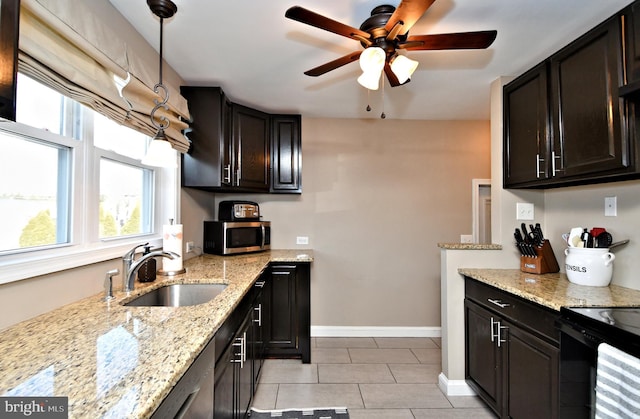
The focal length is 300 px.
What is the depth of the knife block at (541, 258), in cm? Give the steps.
Endpoints: (520, 266), (559, 266)
Physical size ≈ 27.3 cm
Size in the image = 559 − 520 = 39 px
Distance from the camera = focal length × physical size / size in the image = 300 × 27.3 / 39 = 210.0 cm
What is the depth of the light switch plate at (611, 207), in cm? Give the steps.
Endpoints: (610, 196), (610, 216)
Physical size ≈ 12.4 cm
Size in the image = 216 − 196 = 20 px
Distance from the camera = focal length × physical size / size in the image = 300 × 12.4 / 20 = 186.0 cm
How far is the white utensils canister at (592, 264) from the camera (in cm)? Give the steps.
Endpoints: (564, 266), (613, 266)
Physical size ≈ 27.6 cm
Size in the image = 613 − 564 = 49 px
Distance from the camera = focal length × physical size / size in the image = 300 × 27.6 / 49 = 169.0 cm
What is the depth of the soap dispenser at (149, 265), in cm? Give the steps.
Endpoints: (147, 246), (147, 282)
Physical size ≈ 21.2 cm
Size in the image = 282 − 246 = 36 px
Distance from the camera = focal length × physical size / size in the image = 300 × 21.2 / 36 = 176.7 cm
